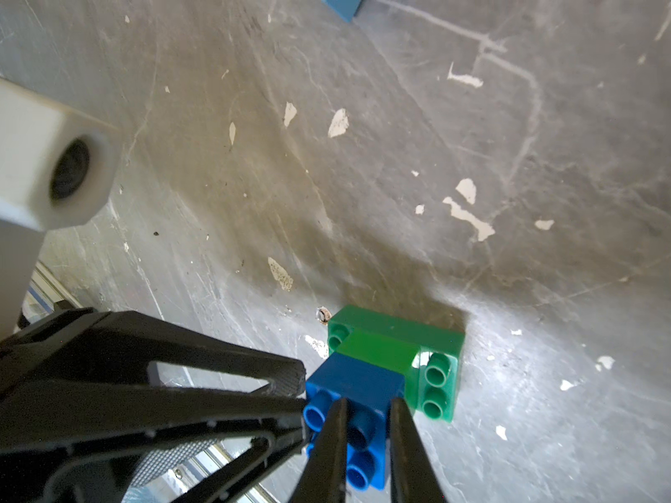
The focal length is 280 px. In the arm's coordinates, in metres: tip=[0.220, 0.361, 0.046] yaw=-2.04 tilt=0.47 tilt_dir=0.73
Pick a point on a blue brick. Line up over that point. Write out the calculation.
Blue brick: pixel (357, 382)
Where the gripper would land: (365, 414)
Offset right in the image ~ -0.005 m
Offset up in the image ~ 0.009 m
Image right, in the arm's axes = (cos(yaw), sin(yaw)) = (cos(-2.04), sin(-2.04)) = (-0.452, -0.892)
Image up, in the arm's axes = (-sin(yaw), cos(yaw)) = (0.892, -0.452)
Move = offset right * image right + offset up * image up = -0.005 * (-0.452, -0.892) + 0.009 * (0.892, -0.452) = (0.010, 0.000) m
Goal = tip + move = (0.220, 0.361) + (0.010, 0.000) = (0.230, 0.361) m
Length of the move = sqrt(0.010**2 + 0.000**2) = 0.010 m
Lined up before moving (within 0.02 m)? 0.010 < 0.02, so yes
